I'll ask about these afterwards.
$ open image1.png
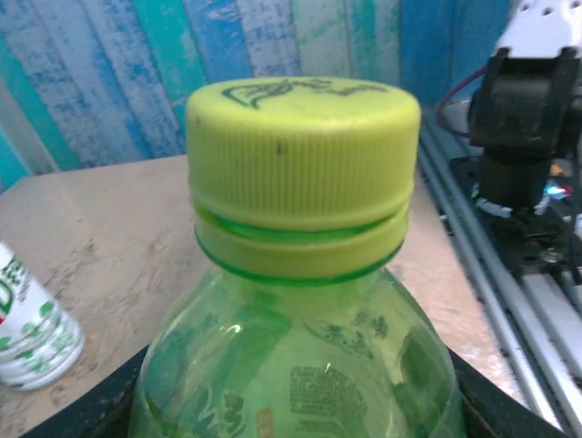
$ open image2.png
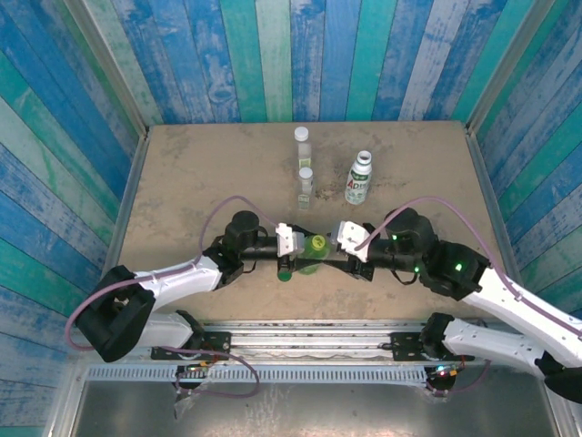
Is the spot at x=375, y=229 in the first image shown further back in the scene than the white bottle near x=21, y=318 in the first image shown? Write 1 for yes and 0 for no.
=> 0
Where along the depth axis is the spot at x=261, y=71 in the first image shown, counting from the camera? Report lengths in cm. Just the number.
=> 62.0
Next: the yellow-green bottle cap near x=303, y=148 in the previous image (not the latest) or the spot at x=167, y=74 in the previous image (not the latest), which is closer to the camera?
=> yellow-green bottle cap near x=303, y=148 in the previous image (not the latest)
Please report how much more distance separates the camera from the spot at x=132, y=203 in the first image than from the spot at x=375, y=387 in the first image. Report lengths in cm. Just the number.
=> 48.3
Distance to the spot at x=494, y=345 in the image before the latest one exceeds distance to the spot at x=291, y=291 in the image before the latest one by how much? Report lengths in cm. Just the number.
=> 21.3
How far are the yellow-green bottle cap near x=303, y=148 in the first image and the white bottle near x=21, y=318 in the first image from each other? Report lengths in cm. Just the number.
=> 31.9
